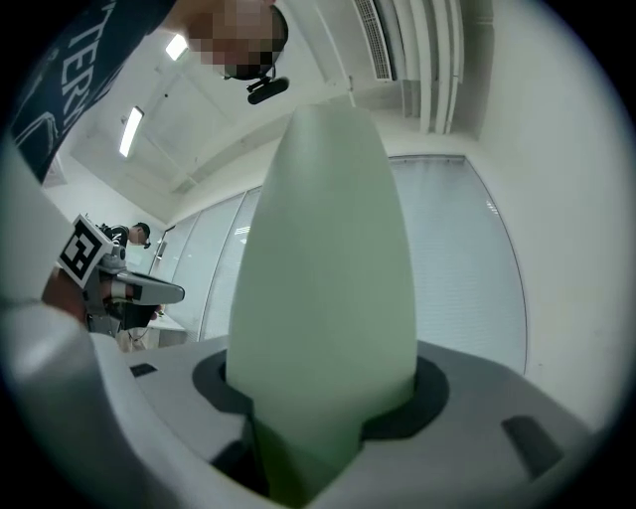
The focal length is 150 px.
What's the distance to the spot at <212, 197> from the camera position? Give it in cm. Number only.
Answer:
204.9
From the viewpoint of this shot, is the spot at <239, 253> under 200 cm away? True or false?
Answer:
true
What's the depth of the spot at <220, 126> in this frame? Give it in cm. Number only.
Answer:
174.9
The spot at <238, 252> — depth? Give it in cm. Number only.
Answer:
118.5
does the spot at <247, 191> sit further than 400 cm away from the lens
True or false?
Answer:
false
